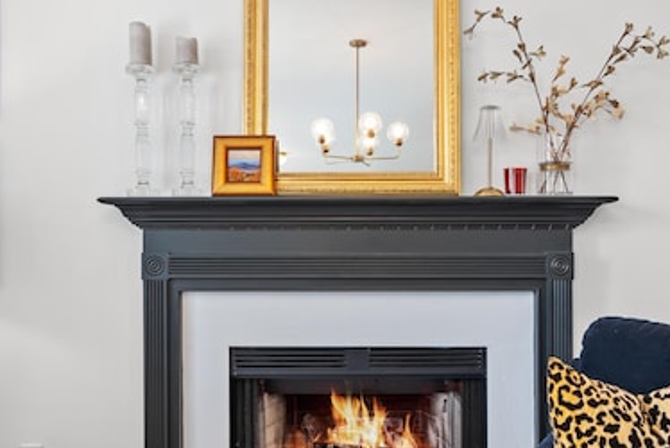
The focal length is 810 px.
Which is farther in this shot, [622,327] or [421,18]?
[421,18]

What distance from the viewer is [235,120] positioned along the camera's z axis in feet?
9.02

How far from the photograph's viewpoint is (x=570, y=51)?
2698 millimetres

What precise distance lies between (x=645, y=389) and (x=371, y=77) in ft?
4.58

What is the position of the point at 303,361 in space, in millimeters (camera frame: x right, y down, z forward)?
(-102, 451, 2677)

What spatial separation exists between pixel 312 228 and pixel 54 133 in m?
0.93

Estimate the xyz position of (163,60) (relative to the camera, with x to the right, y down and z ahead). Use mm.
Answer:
(-573, -550, 2755)

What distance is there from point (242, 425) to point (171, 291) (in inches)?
19.9

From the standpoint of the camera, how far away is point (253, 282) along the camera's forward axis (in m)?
2.66

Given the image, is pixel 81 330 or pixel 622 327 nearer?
pixel 622 327

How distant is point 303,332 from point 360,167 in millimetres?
578

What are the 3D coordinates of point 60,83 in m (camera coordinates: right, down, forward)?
(-0.92, -0.47, 2.76)

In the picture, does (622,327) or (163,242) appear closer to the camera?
(622,327)

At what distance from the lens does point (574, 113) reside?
2.68m

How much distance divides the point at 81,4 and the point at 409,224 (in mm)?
1322

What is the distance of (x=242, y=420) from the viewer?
2.70 meters

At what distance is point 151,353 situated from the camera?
8.71 feet

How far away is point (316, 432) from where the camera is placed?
279cm

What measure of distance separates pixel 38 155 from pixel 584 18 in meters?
1.88

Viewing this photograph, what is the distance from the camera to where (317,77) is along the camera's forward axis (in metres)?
2.74

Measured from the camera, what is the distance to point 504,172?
268cm
